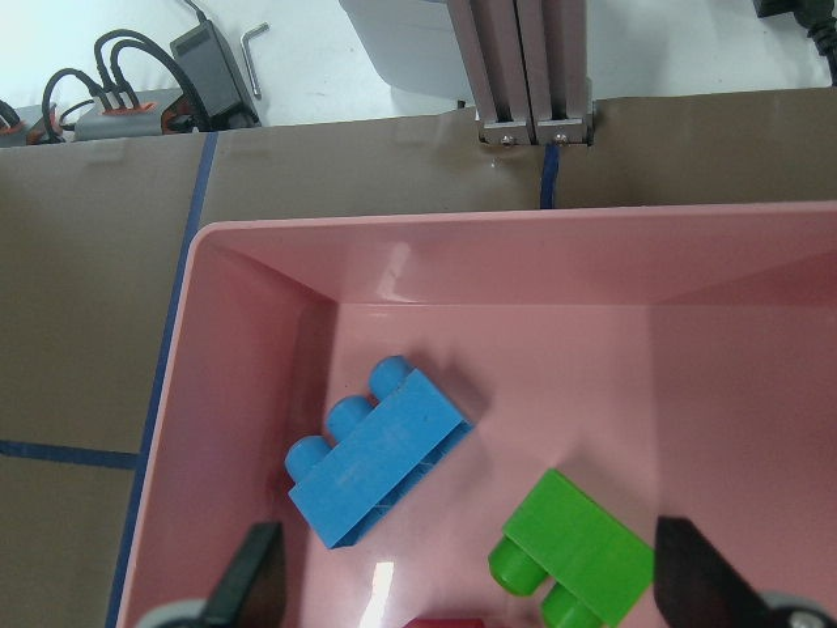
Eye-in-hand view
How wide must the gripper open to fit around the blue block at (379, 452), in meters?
roughly 0.060 meters
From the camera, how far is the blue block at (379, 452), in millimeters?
roughly 311 millimeters
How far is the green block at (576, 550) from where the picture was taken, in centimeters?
roughly 27.3 centimeters
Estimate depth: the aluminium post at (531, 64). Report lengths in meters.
roughly 0.307 meters
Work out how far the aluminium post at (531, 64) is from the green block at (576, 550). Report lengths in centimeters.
roughly 23.5 centimeters
